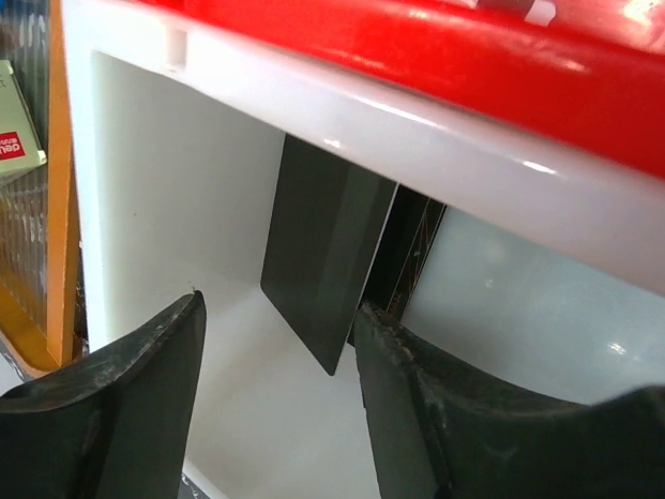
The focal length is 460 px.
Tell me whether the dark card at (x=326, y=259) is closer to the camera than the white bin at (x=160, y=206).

no

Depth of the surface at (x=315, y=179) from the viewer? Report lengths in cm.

Its depth is about 15.4 centimetres.

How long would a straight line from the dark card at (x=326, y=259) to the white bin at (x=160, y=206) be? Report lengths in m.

It comes to 0.061 metres.

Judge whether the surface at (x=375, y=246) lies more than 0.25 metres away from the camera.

no

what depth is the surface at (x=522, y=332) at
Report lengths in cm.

About 14.5 centimetres from the camera.

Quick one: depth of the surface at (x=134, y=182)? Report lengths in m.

About 0.110 metres from the camera.

